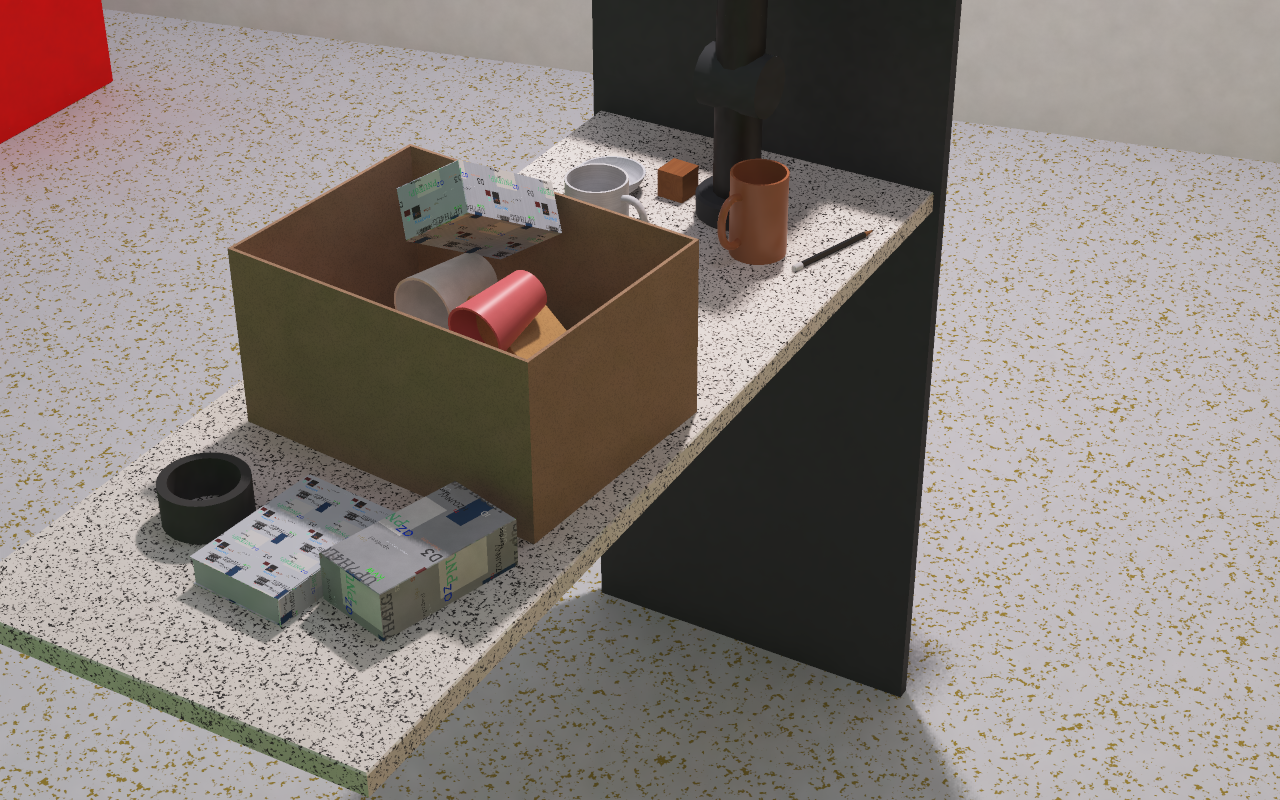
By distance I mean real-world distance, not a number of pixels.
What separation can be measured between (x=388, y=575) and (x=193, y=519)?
0.250 meters

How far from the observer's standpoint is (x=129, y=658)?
211.6 cm

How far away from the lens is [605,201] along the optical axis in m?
2.733

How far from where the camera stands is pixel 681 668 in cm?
343.8

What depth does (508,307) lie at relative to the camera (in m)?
2.280

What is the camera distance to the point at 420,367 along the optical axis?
2244mm

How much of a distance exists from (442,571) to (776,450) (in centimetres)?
118.0

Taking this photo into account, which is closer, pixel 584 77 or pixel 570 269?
pixel 570 269

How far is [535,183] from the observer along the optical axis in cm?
240.4

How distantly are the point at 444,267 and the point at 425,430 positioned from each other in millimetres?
200

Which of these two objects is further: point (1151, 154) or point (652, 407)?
point (1151, 154)

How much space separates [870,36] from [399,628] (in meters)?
1.117

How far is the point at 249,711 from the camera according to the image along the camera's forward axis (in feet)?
6.731

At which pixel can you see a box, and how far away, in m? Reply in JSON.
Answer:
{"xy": [478, 210], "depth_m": 2.305}

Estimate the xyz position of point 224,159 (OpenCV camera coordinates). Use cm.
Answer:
(-92.3, -53.4, 490.7)

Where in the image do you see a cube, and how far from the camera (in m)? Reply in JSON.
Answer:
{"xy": [678, 180], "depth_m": 2.873}

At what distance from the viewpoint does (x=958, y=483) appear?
12.643 feet

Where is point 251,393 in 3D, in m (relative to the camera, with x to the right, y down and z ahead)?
(-0.428, -0.007, 2.432)

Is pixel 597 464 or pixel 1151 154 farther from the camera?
pixel 1151 154
